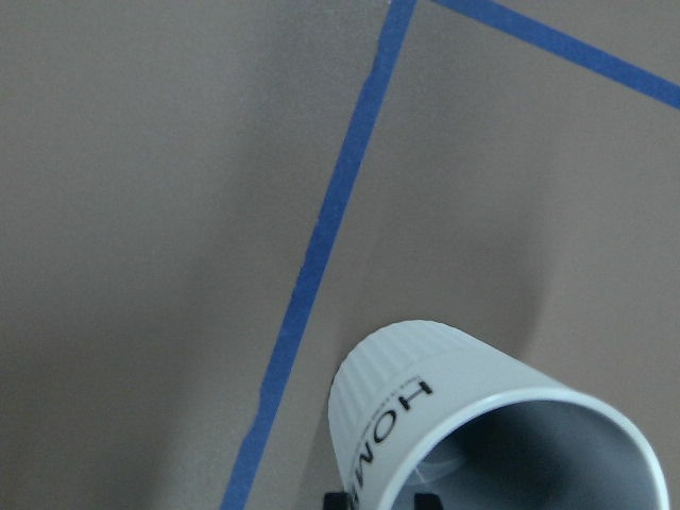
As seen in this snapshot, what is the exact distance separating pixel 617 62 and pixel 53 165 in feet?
0.789

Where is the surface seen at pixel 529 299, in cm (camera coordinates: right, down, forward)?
(8.5, 2.1, 22.1)

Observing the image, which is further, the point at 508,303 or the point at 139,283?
the point at 508,303

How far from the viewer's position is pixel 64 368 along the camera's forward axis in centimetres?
19.3

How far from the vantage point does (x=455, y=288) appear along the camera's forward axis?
215mm

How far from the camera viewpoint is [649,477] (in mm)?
152

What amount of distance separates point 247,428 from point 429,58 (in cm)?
17.3

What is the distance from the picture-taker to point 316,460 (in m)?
0.211

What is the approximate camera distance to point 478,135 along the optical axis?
21.1cm

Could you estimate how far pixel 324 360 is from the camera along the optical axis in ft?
0.685

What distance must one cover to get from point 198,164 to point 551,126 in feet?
0.500

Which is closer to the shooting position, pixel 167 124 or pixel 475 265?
pixel 167 124

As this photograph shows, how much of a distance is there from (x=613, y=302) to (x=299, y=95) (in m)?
0.170

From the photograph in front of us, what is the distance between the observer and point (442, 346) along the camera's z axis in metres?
0.172

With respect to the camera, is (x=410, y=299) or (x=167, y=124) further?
(x=410, y=299)

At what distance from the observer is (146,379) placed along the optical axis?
198 mm

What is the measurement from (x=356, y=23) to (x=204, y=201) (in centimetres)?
9.5

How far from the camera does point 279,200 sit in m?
0.200

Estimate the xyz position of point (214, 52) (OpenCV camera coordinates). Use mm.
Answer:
(-50, -78, 192)

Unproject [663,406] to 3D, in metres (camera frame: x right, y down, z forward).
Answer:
(0.156, 0.074, 0.236)

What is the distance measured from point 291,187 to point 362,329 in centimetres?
6.7
